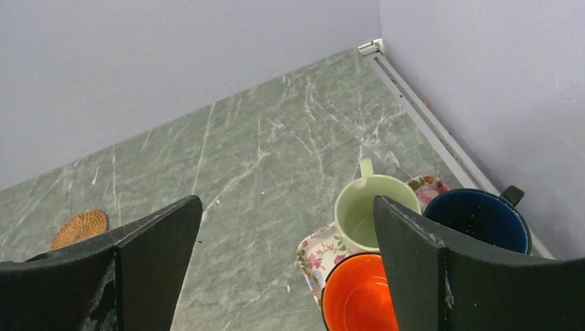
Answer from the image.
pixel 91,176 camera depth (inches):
24.2
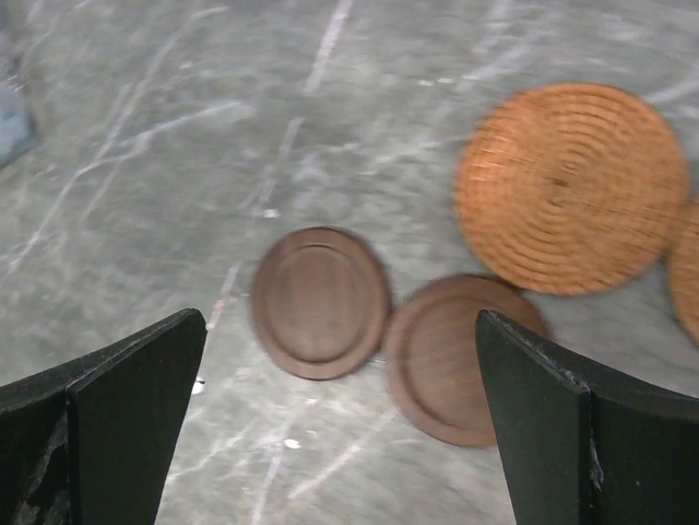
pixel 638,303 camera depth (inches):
8.9
